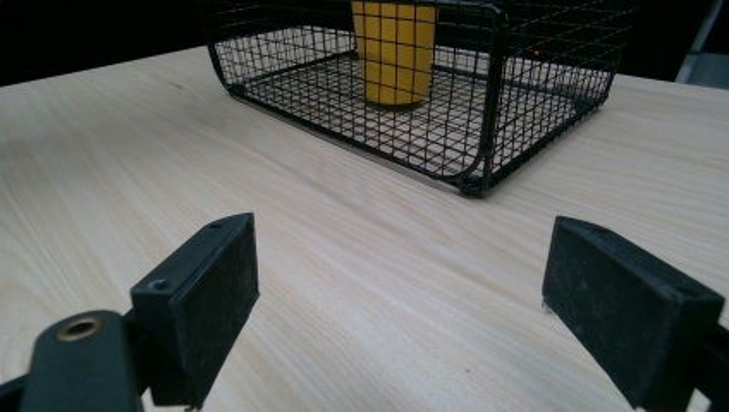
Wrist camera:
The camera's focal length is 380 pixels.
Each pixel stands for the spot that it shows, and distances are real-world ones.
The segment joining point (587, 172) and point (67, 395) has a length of 28.1 cm.
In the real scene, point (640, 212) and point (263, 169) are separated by 24.0 cm, point to point.
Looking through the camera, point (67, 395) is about 4.2 cm away.
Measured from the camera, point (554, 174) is 25.0 cm away.
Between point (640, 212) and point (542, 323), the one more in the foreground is point (542, 323).
